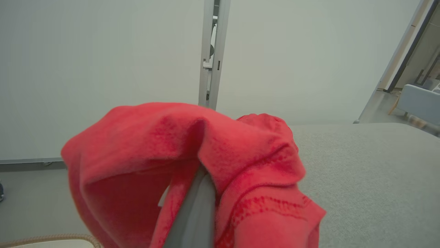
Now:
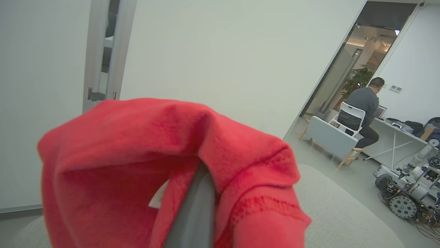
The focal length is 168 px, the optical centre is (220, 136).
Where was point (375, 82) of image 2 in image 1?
out of view
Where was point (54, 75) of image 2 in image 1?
[176, 52]
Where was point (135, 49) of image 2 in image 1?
[226, 24]
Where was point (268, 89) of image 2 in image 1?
[344, 44]
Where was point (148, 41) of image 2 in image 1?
[235, 16]
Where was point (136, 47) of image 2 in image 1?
[227, 22]
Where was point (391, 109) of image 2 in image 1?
out of view
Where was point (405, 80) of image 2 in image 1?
out of view
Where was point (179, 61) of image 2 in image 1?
[258, 28]
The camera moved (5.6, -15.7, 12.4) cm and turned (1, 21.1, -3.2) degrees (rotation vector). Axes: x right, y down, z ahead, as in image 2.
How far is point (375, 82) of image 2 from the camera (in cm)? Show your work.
In image 1: out of view, so can't triangulate
Estimated depth ≈ 237.6 cm
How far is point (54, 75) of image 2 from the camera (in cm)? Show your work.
In image 1: (176, 52)
Lens distortion: too large to triangulate
Estimated depth ≈ 39.1 cm
